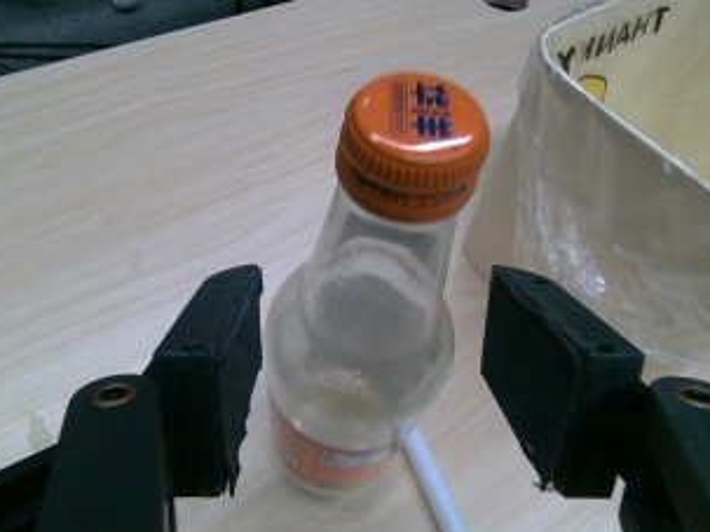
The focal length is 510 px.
To touch the white straw, would the camera have to travel farther than the orange cap near x=413, y=134 is from it?

Yes

Starting a slow upward pan at the bottom of the picture, which would a viewer see before the other: the white straw or the orange cap near x=413, y=134?

The white straw

If the camera fired its flash, would the orange cap near x=413, y=134 catch more of that light than the white straw?

Yes

